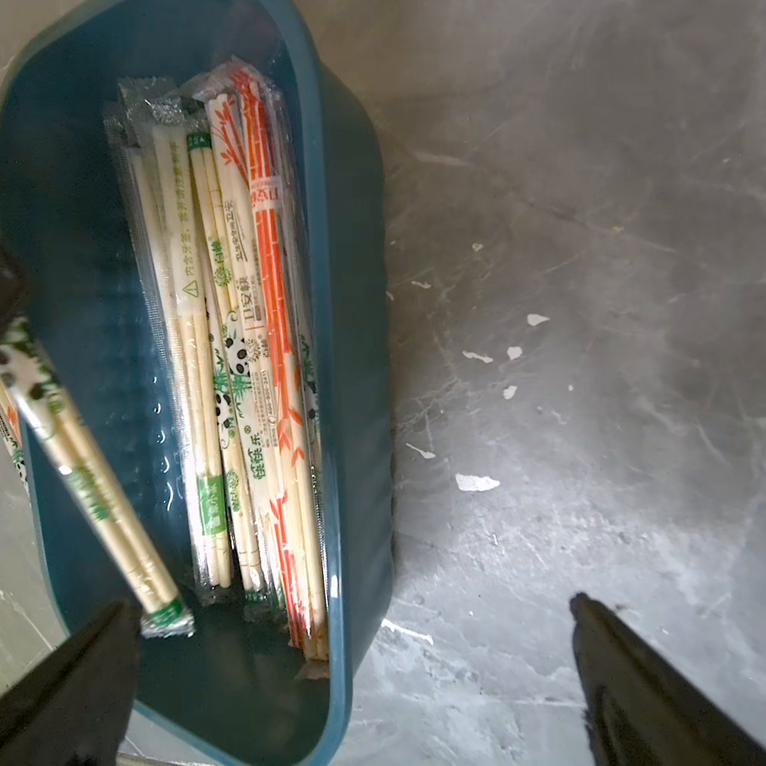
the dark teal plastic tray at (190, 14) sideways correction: 1.9 inches left
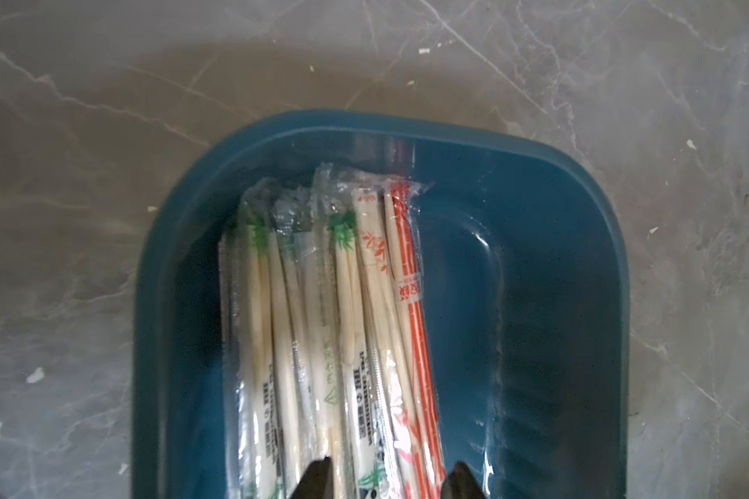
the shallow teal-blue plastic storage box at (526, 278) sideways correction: 2.7 inches right
